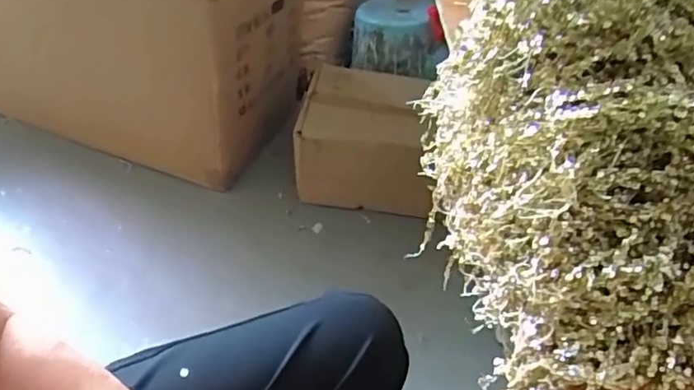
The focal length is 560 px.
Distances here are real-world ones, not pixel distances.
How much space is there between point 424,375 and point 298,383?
64.3cm

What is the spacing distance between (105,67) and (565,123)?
112.5 centimetres

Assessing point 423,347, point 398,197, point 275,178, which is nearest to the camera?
point 423,347

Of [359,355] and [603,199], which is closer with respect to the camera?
[603,199]

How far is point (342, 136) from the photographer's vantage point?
125.4 cm

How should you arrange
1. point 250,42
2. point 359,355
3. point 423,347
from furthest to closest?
point 250,42 → point 423,347 → point 359,355

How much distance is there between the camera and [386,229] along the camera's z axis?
1303 mm

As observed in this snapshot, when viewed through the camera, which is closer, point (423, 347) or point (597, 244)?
point (597, 244)

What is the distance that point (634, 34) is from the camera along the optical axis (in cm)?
33.7

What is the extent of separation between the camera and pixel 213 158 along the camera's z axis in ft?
4.368

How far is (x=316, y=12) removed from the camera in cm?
160.2

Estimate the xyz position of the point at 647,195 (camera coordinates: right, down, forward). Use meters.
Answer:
(0.179, 0.000, 0.341)

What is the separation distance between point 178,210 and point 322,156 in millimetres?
347

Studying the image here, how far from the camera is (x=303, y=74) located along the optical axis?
1.634 m

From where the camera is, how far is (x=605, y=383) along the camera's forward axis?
1.095ft

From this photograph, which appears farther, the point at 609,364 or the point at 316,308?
the point at 316,308

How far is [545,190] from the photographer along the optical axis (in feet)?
1.160

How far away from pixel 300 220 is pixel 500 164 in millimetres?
920

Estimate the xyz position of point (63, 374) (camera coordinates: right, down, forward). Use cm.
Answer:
(-16.1, 10.2, 31.6)

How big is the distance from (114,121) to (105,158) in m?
0.116

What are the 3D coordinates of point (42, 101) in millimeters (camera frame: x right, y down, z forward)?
(-717, -220, 1317)

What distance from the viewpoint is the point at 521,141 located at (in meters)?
0.365

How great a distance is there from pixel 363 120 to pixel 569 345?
3.255 ft
